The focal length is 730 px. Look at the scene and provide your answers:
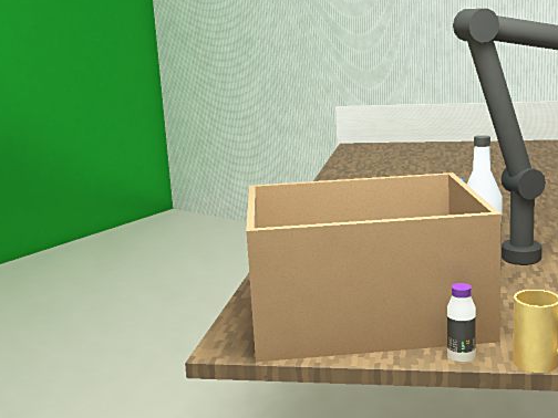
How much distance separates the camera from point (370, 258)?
1.14m

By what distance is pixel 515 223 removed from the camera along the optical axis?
1.51 m

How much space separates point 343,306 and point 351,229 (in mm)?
129

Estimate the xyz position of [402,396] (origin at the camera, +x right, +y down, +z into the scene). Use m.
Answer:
(0.446, 0.676, 2.630)

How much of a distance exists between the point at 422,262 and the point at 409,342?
0.14 m

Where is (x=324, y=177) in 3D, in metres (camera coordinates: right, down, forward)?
(0.153, -0.104, 2.409)

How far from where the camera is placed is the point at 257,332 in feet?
3.84

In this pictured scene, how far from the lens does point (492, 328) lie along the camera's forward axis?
3.873 feet

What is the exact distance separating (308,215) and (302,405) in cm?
138.7

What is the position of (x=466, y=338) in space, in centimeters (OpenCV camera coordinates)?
(29.1, 20.2, 112.3)

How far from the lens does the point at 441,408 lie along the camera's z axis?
2532 mm

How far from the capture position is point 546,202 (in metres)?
1.96

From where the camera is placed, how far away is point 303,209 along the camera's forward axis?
4.655 feet

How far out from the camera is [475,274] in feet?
3.79

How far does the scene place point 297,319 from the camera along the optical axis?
45.94 inches
